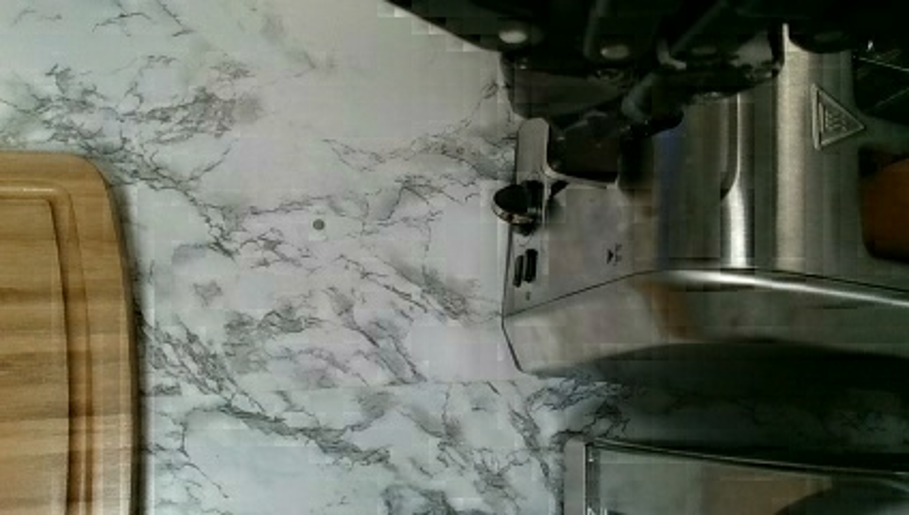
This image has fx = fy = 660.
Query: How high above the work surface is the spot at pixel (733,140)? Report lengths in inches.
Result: 7.1 inches
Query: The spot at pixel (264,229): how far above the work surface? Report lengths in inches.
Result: 0.0 inches
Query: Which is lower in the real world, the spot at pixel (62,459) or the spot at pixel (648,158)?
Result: the spot at pixel (62,459)
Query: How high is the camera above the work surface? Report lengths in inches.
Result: 13.9 inches
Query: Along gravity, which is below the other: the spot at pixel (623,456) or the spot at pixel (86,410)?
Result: the spot at pixel (86,410)
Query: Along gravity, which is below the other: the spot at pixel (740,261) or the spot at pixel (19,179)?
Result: the spot at pixel (19,179)
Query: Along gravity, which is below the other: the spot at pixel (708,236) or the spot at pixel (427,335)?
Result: the spot at pixel (427,335)
